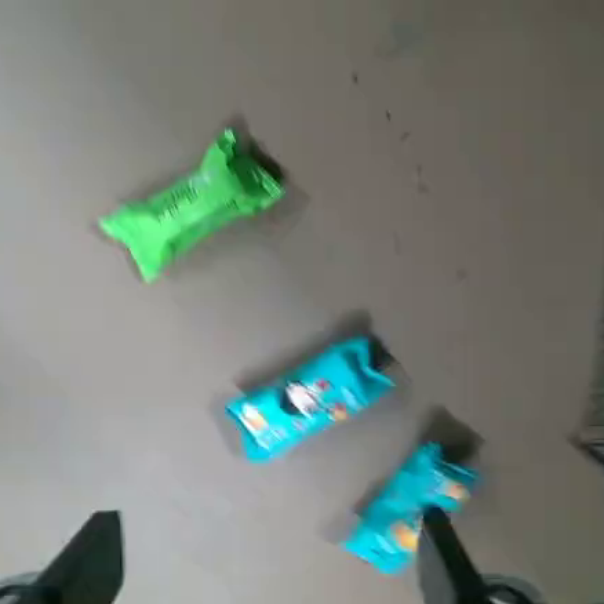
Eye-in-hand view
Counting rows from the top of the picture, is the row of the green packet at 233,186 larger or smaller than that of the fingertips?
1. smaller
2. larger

1

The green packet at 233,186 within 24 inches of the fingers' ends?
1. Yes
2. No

1

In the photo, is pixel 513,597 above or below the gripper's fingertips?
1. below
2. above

1

